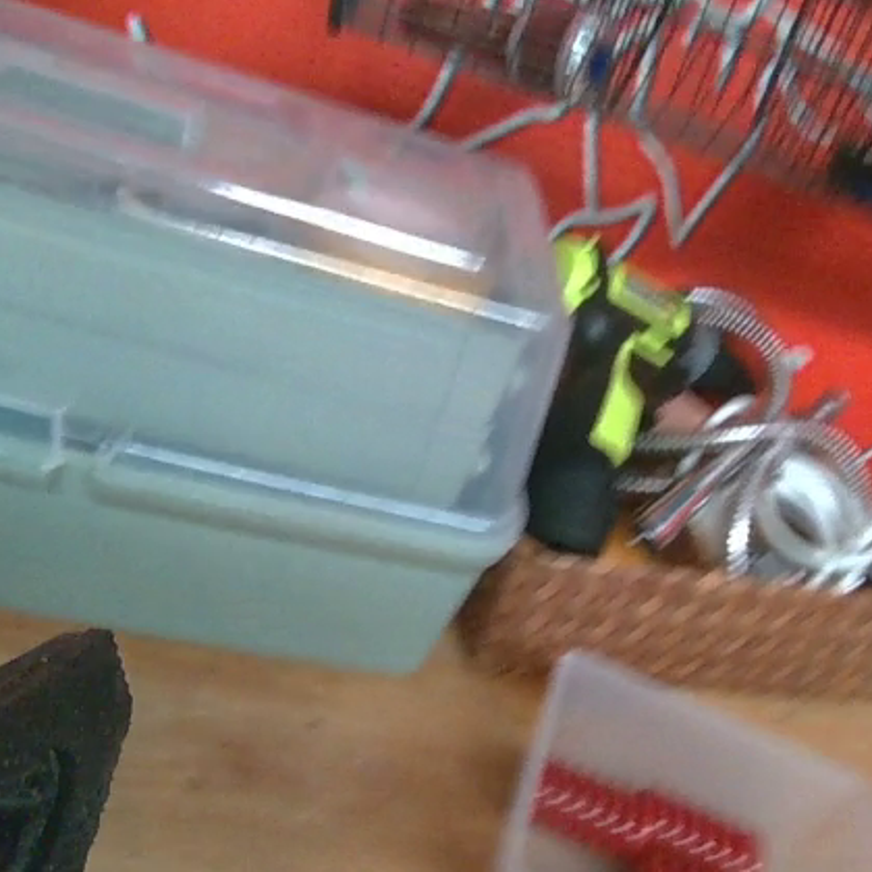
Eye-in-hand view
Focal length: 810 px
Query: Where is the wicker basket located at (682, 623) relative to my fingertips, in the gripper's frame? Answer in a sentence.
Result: It's 8.7 cm right, 21.6 cm down and 24.8 cm forward.
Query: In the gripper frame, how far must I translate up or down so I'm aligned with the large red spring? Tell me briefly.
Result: About 24.4 cm down.
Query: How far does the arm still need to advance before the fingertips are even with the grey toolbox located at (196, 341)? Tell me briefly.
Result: About 19.6 cm, forward only.
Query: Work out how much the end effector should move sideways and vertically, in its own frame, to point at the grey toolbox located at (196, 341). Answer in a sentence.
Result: To line the gripper up with the grey toolbox located at (196, 341) in its own frame, it should move 11.4 cm left and 4.0 cm down.
